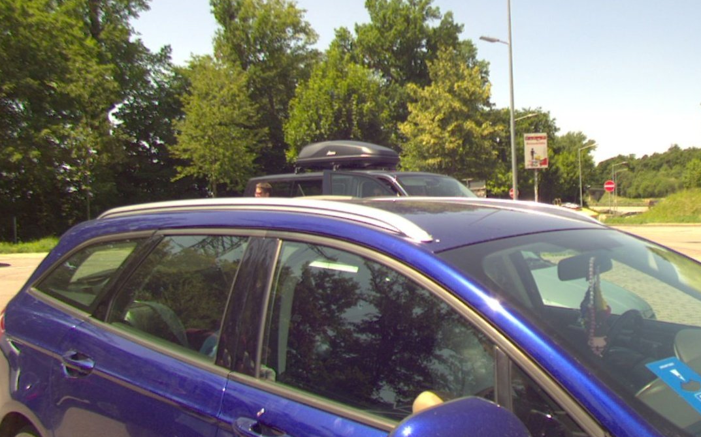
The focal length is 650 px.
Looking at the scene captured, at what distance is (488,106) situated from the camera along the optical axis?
23.9 meters

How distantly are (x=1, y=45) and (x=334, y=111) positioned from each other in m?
15.2

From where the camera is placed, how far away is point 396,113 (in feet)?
224

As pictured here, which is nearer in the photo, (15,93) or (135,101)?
(15,93)

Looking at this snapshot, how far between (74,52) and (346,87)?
13.1 m

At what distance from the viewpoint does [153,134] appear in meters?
38.4

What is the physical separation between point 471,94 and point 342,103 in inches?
477

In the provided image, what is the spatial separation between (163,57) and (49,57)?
1358cm

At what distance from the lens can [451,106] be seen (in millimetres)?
23295

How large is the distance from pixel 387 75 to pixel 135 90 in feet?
123

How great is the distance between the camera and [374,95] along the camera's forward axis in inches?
1410

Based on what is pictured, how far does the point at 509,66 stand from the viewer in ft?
86.7

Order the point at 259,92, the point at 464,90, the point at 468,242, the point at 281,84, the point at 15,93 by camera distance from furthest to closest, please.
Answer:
the point at 281,84
the point at 259,92
the point at 15,93
the point at 464,90
the point at 468,242

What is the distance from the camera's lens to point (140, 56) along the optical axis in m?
43.9

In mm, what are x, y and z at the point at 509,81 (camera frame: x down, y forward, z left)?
(-5535, 26446, -6687)

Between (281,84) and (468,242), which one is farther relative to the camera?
(281,84)

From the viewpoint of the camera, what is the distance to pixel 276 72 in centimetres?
5216

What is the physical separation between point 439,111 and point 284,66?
29.5 metres

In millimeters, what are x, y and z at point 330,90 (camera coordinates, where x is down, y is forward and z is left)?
(-6684, 34991, 998)

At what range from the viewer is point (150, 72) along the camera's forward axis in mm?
44068

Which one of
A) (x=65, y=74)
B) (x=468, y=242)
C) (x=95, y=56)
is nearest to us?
(x=468, y=242)

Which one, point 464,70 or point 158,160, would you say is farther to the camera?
point 158,160

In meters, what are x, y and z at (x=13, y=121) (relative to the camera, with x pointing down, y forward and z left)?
(-4.32, 31.16, 15.18)
